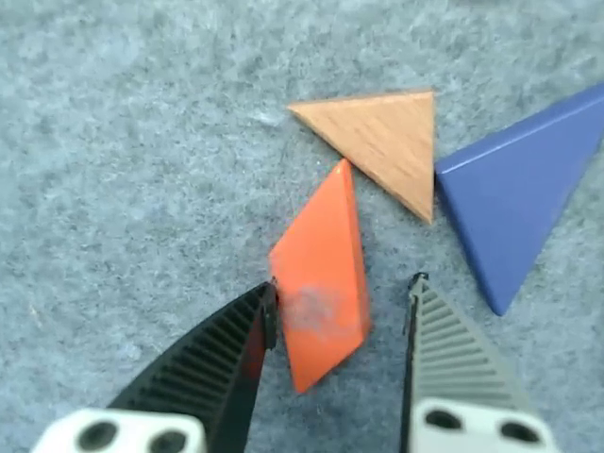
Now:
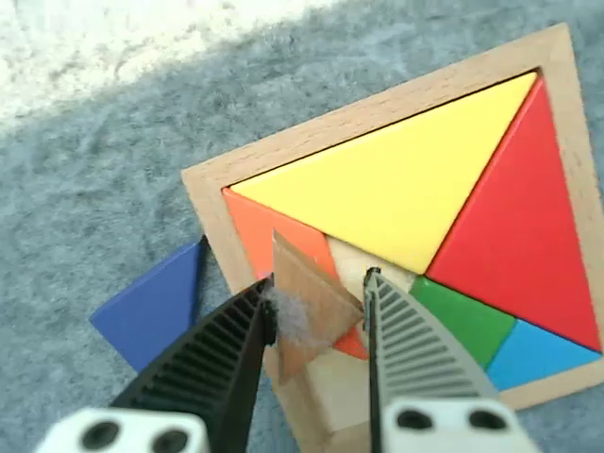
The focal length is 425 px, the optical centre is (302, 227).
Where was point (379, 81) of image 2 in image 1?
out of view
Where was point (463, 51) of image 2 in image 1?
out of view
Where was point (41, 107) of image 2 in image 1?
out of view
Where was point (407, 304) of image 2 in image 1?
on the gripper
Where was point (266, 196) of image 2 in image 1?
out of view
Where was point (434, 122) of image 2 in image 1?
out of view
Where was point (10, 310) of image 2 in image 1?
[313, 146]
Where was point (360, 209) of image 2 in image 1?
out of view
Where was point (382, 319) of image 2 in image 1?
on the gripper
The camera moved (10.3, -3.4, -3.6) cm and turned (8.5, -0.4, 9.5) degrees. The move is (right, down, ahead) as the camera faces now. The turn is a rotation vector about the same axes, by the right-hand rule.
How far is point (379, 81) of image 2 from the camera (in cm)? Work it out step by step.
Same point in image 1: out of view, so can't triangulate
Estimated depth ≈ 13.3 cm
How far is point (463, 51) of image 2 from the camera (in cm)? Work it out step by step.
Same point in image 1: out of view, so can't triangulate
Estimated depth ≈ 13.1 cm
